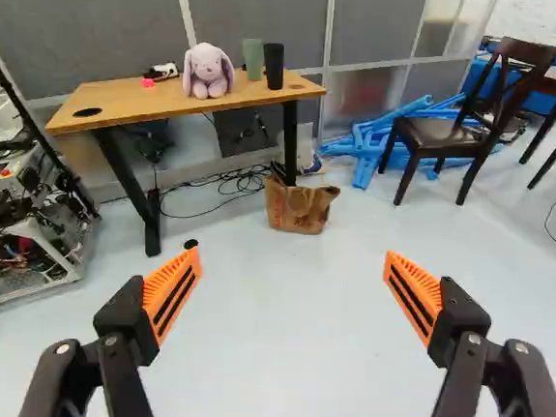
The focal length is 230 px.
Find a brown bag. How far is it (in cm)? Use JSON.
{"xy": [298, 207], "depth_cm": 122.7}
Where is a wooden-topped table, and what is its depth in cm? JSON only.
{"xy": [131, 105], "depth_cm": 87.2}
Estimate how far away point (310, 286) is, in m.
1.083
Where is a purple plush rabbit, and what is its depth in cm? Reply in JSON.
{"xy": [208, 71], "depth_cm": 87.2}
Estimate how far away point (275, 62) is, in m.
0.962
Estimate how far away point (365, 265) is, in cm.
117.5
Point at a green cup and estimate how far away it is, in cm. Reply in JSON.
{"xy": [253, 59], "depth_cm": 108.2}
